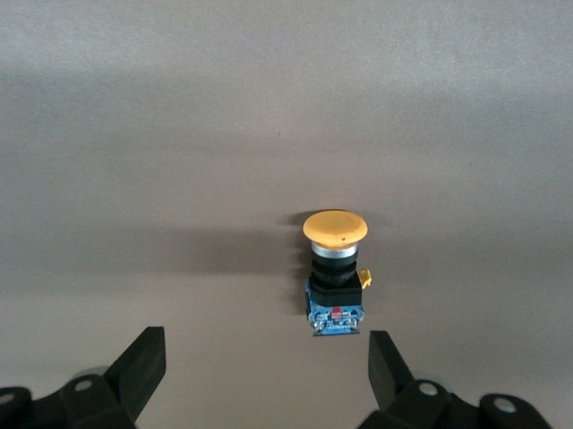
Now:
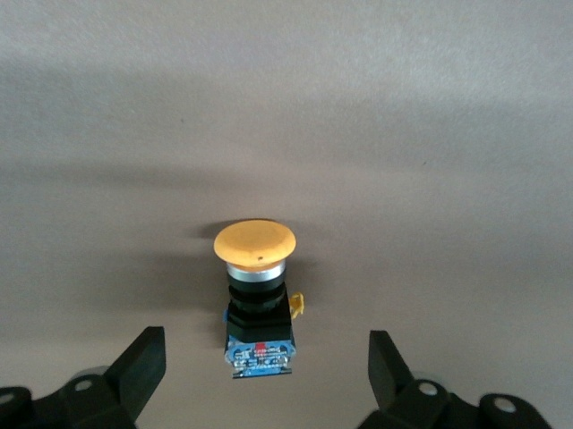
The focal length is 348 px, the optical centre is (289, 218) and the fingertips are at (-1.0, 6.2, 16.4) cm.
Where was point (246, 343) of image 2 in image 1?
[325, 307]
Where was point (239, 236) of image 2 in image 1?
[323, 222]
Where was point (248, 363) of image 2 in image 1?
[326, 323]
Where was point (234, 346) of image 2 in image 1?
[315, 309]
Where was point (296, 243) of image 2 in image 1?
[368, 229]
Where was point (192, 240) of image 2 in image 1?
[281, 226]
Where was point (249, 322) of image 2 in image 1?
[328, 290]
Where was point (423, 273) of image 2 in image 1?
[468, 255]
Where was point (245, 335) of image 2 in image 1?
[325, 301]
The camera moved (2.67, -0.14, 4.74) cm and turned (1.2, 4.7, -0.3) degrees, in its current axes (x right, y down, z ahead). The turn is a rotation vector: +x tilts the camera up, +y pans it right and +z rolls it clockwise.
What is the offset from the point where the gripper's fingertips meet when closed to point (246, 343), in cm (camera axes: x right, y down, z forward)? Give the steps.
Match in image 1: (325, 307)
Lens distortion: small
With the camera's turn undone = (325, 307) rotated by (-1.2, -4.7, 0.3) degrees = (296, 314)
Disparity in x = 296 - 246 = 50 px
Pixels from centre = 296 - 289 = 7 px
Depth = (focal length * move right - pixels from centre * move ahead) / disparity = (348 * 2.67 - 7 * 4.74) / 50 = (929.16 - 33.18) / 50 = 895.98 / 50 = 17.9 cm
Right of the camera = (x - centre x) * depth / focal length = (246 - 289) * 17.9 / 348 = -2.2 cm
Down from the camera = (y - centre y) * depth / focal length = (343 - 218) * 17.9 / 348 = 6.4 cm
Offset = (right, down, depth) - fingertips = (-2.2, 6.4, 17.9) - (-1.0, 6.2, 16.4) = (-1.2, 0.2, 1.5) cm
Between the fingers? maybe
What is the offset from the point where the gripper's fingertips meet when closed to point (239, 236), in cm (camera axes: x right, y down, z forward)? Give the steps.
Match in image 1: (323, 222)
Lens distortion: small
With the camera's turn undone = (323, 222) rotated by (-1.2, -4.7, 0.3) degrees = (294, 229)
Disparity in x = 294 - 239 = 55 px
Pixels from centre = 294 - 289 = 5 px
Depth = (focal length * move right - pixels from centre * move ahead) / disparity = (348 * 2.67 - 5 * 4.74) / 55 = (929.16 - 23.7) / 55 = 905.46 / 55 = 16.5 cm
Right of the camera = (x - centre x) * depth / focal length = (239 - 289) * 16.5 / 348 = -2.4 cm
Down from the camera = (y - centre y) * depth / focal length = (236 - 218) * 16.5 / 348 = 0.9 cm
Offset = (right, down, depth) - fingertips = (-2.4, 0.9, 16.5) - (-1.0, 6.2, 16.4) = (-1.4, -5.3, 0.1) cm
Between the fingers? no
